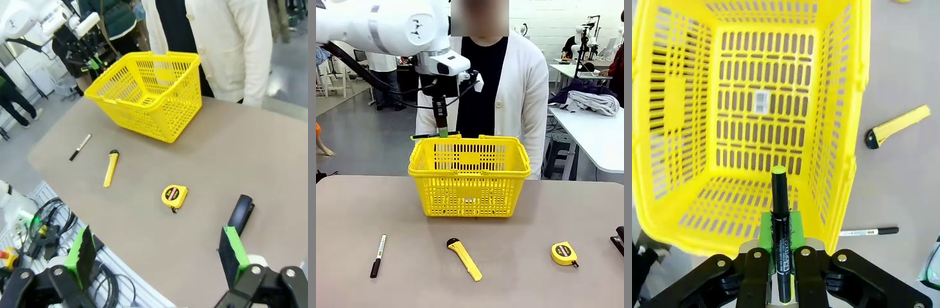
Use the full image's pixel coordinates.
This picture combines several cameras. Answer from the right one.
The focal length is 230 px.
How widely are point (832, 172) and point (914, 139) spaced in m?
0.242

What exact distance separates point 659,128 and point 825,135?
0.734 ft

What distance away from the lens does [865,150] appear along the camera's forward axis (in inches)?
16.28

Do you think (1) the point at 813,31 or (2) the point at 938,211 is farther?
(2) the point at 938,211

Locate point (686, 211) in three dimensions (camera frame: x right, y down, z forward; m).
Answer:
(-0.150, 0.086, 0.318)

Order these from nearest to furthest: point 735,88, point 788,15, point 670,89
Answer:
point 670,89, point 788,15, point 735,88

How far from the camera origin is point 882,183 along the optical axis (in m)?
0.428

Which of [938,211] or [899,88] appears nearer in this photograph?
[899,88]

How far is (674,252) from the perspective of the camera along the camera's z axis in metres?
1.616

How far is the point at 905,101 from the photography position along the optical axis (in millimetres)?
385

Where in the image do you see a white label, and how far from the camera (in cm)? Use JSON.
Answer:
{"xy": [760, 102], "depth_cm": 39.7}

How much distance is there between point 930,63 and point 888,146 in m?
0.186

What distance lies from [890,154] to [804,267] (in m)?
0.373

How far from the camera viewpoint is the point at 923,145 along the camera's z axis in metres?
0.404

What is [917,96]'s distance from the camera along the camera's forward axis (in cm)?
38.1

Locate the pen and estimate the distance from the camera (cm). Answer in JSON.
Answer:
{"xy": [780, 212], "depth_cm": 13.3}

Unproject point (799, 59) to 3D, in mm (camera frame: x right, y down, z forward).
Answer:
(23, -164, 378)

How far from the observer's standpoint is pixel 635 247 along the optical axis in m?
1.619

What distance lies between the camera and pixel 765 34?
366mm
